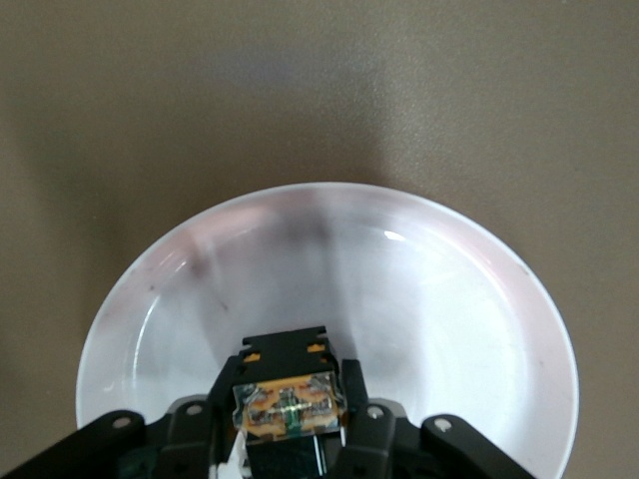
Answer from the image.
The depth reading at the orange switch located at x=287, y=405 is 5 inches.
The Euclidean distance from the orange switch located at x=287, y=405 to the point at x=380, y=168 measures 3 inches.
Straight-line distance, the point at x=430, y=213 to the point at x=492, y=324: 2 inches.
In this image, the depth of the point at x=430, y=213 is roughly 5 inches.
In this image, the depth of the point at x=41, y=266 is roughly 6 inches.
